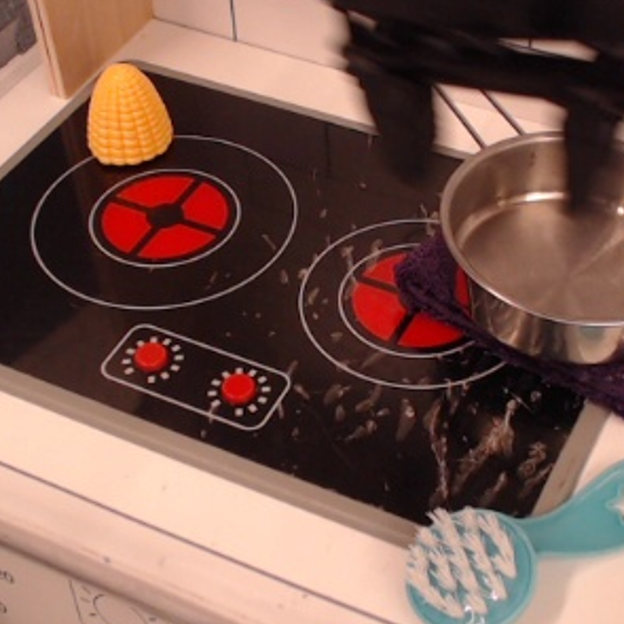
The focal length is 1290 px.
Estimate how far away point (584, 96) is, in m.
0.367
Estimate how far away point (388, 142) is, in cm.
41.4
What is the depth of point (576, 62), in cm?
38.0
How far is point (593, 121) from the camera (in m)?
0.372
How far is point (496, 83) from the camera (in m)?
0.389
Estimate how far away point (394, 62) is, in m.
0.391
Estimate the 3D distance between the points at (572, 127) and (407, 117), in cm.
5.7
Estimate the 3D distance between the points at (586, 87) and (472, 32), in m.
0.036
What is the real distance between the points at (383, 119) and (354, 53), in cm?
2.4
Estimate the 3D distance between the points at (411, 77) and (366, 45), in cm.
1.8
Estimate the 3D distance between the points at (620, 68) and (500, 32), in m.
0.036
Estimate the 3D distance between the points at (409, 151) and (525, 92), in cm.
4.7
